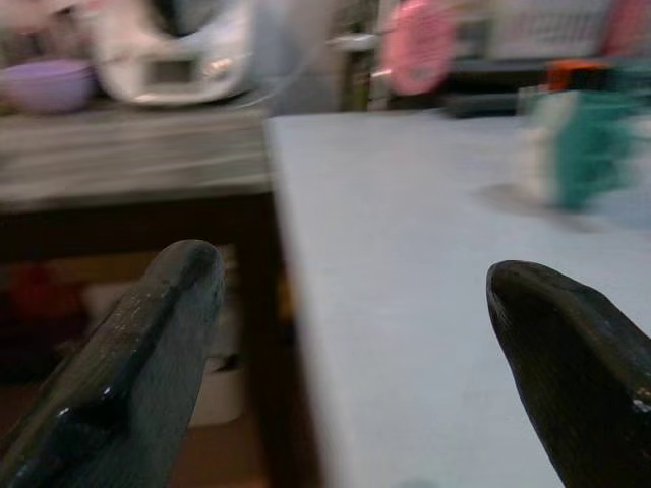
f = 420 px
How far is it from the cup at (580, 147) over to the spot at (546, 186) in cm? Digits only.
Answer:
4.2
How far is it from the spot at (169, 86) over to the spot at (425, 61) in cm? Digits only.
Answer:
47.4
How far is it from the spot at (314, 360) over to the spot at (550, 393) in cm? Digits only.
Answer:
15.8
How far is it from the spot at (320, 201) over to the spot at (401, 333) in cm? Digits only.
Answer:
20.1
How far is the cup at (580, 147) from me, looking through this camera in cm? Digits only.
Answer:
33.3
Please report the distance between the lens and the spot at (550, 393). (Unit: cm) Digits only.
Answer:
7.5
